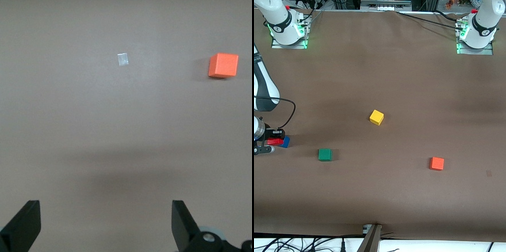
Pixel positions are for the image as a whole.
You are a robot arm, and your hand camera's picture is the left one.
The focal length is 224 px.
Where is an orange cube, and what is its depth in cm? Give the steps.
Location: (223, 66)
Edges: (209, 64), (237, 67)
Span in the image = sqrt((237 - 209)^2 + (67 - 64)^2) = 28 px
True span ≈ 6.5 cm
Depth = focal length * true span / span in the image = 224 * 6.5 / 28 = 52.0 cm
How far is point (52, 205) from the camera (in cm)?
62.0
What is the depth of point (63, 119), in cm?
59.2
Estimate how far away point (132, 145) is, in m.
0.592
